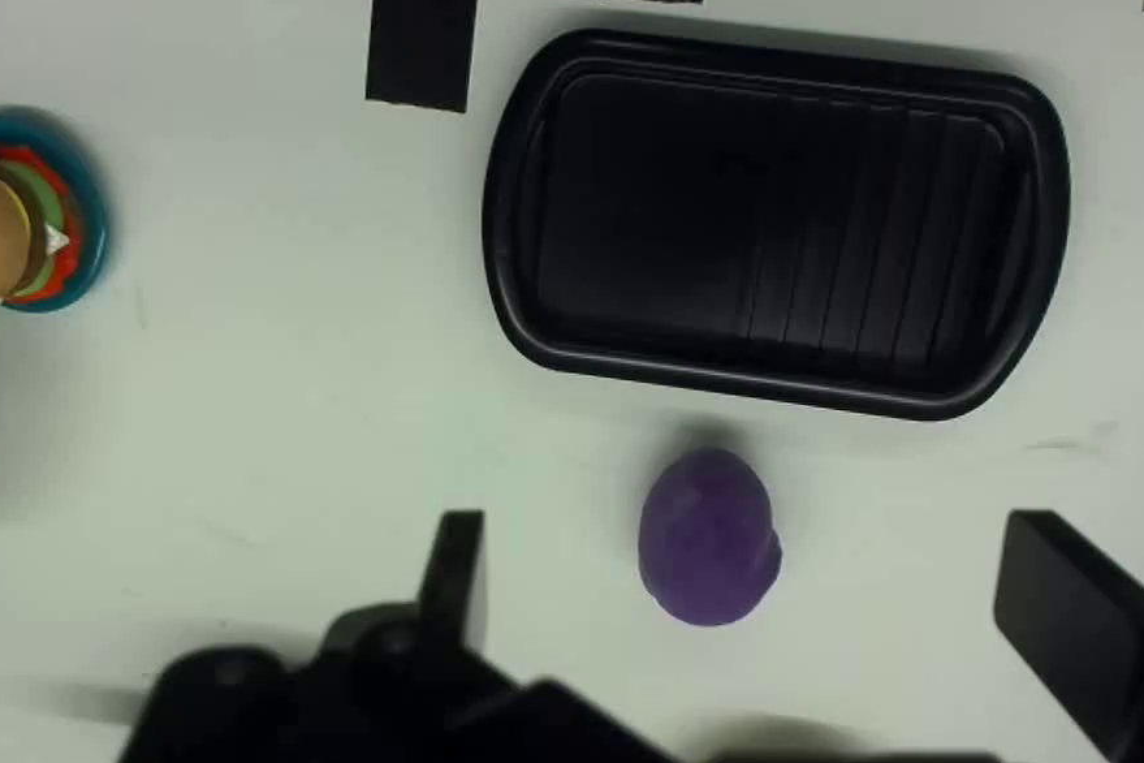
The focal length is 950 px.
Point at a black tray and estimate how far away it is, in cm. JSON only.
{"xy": [1040, 215], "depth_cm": 42.5}
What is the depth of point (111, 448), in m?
0.536
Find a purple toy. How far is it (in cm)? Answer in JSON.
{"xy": [709, 538], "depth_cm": 44.6}
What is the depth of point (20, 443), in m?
0.542
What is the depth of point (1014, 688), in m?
0.509
